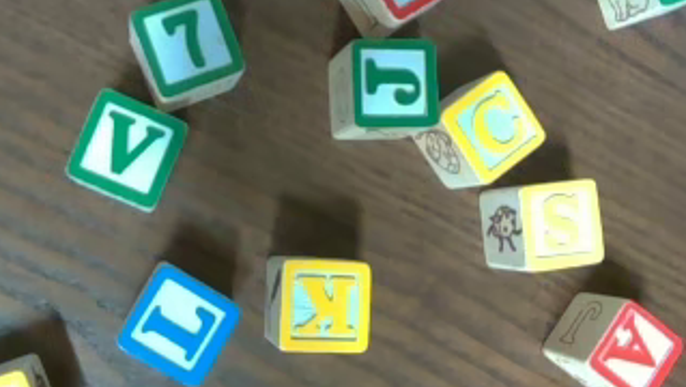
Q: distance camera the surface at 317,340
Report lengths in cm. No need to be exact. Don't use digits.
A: twenty-three centimetres
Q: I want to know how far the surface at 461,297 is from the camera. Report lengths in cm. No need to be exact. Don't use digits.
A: twenty-eight centimetres
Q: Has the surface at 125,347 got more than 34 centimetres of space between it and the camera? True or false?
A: false
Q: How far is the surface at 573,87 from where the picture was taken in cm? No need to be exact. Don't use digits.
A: twenty-nine centimetres
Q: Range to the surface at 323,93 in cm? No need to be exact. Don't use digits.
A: twenty-six centimetres
